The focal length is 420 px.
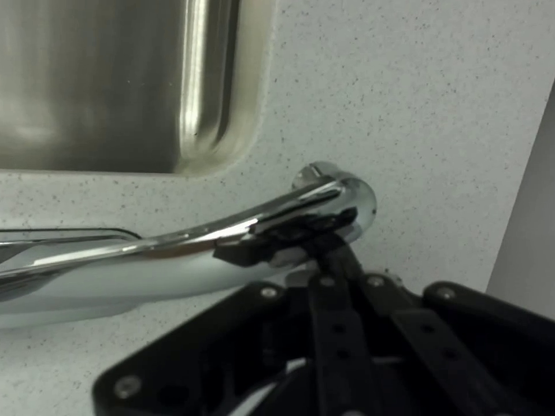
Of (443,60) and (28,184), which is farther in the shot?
(443,60)

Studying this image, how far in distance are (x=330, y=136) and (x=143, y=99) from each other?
18.2 cm

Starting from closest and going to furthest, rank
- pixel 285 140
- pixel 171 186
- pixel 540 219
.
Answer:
pixel 171 186 → pixel 285 140 → pixel 540 219

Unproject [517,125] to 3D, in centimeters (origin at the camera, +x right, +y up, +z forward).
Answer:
(19.7, 6.8, 36.6)

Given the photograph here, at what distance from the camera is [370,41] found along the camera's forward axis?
28.8 cm

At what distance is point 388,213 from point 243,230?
212mm

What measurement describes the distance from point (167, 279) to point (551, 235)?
60.7cm

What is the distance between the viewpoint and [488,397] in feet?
0.254

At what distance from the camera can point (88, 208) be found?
0.248 meters

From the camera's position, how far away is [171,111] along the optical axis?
0.384 metres

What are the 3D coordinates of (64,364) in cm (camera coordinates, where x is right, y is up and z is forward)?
(-14.3, -10.5, 27.6)

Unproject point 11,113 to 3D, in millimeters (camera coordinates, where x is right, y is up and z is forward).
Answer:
(-224, 80, 342)

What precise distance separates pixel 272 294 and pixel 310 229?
0.139ft

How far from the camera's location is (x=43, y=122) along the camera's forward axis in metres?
0.353

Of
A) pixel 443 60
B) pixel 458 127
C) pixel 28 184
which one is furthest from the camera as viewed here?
pixel 458 127

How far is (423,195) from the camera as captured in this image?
352 millimetres

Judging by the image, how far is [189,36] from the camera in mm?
369

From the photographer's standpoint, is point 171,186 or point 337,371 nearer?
point 337,371

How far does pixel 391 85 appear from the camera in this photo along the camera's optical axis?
30.6cm

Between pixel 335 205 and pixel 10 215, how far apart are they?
18.9cm

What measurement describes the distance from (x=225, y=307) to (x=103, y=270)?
0.250ft

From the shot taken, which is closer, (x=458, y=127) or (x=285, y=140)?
(x=285, y=140)

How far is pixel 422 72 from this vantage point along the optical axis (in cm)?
31.3
